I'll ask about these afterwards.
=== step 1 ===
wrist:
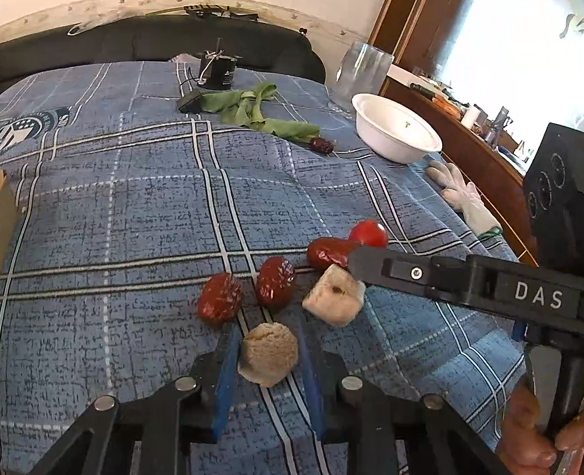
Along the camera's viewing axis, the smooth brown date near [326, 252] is 17 centimetres out.
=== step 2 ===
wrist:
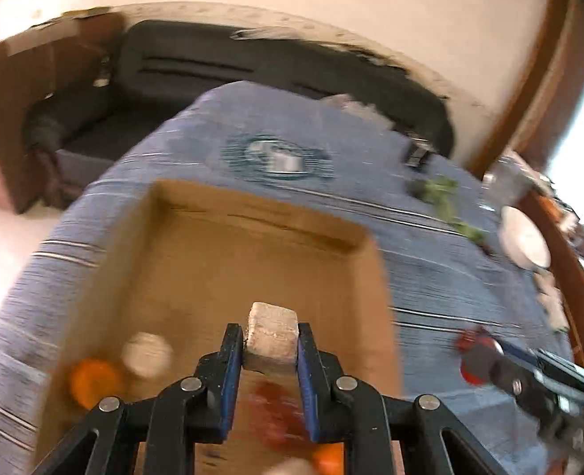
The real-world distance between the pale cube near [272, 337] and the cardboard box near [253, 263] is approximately 12 centimetres.
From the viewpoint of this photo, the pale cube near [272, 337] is 10 centimetres away.
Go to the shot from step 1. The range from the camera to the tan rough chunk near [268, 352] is 11 centimetres.
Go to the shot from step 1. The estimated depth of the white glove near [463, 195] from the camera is 33 centimetres.
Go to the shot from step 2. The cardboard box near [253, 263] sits 23 centimetres from the camera.
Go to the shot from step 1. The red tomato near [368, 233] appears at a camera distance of 19 centimetres.
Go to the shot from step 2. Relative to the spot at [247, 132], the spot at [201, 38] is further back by 62 centimetres.
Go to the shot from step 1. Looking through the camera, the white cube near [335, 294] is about 13 centimetres away.
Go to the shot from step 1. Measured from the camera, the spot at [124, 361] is 10 centimetres away.
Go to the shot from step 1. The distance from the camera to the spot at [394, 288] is 12 centimetres.
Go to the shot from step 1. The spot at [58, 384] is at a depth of 8 centimetres.
